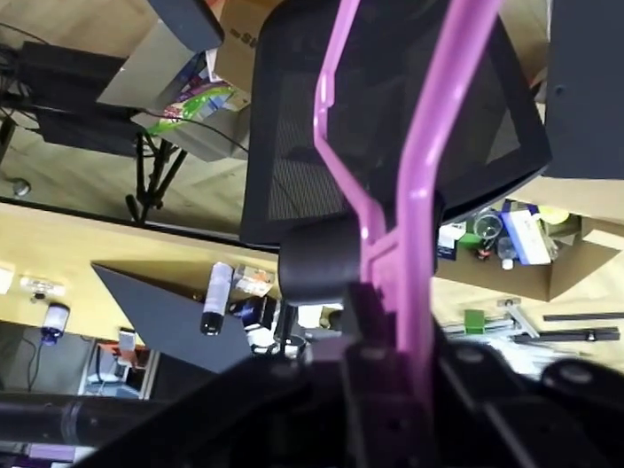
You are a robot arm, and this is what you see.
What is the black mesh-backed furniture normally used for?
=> Sitting on
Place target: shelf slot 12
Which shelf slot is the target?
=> Slot 12
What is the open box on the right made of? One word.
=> Cardboard
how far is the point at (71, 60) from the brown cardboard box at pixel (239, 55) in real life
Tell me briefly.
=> Somewhere around 75 centimetres.
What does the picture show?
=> A cluttered workspace seen past pink gripper-like prongs, with a black mesh-backed chair, cardboard boxes and assorted items on wooden surfaces.
